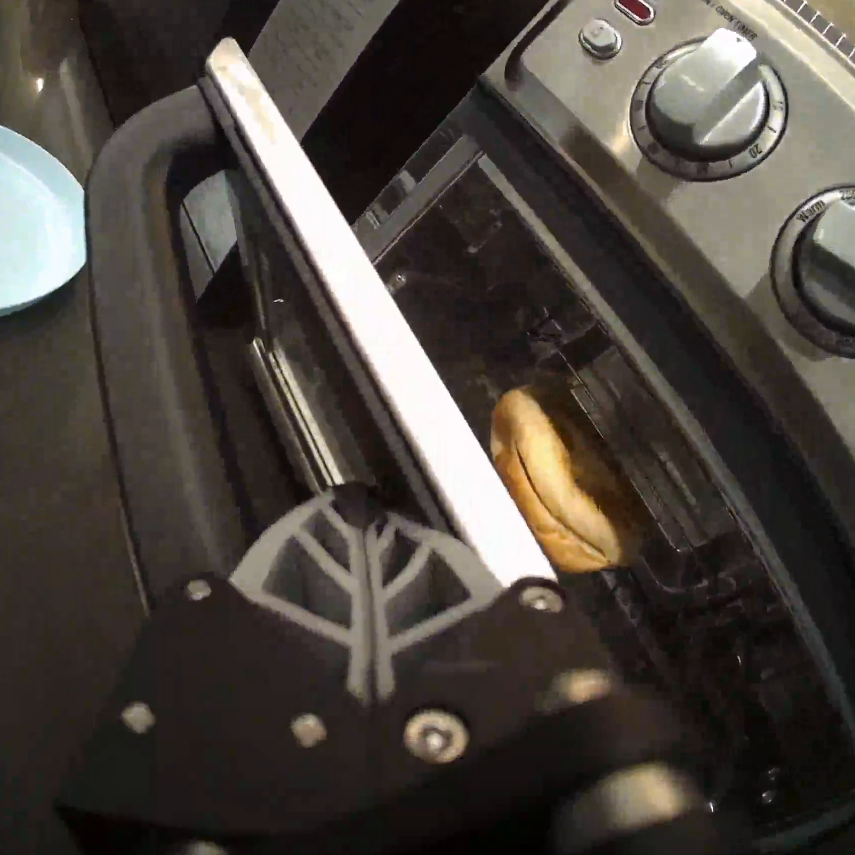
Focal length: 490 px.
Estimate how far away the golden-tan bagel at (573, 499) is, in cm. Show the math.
Physical size ≈ 10.0 cm
Edges: (504, 394), (616, 565)
Size in pixels = √((616 − 504)² + (565 − 394)²) = 204 px
Distance from the camera = focal length × physical size ÷ size in pixels = 490 × 10.0 ÷ 204 = 24.0 cm
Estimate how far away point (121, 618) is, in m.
0.213
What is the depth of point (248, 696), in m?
0.055
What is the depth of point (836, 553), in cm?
12.4
